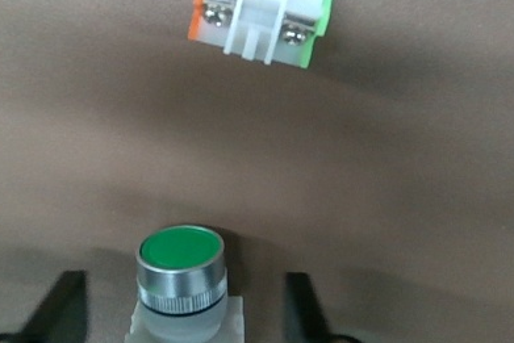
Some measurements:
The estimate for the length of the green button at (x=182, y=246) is 0.9 inches.
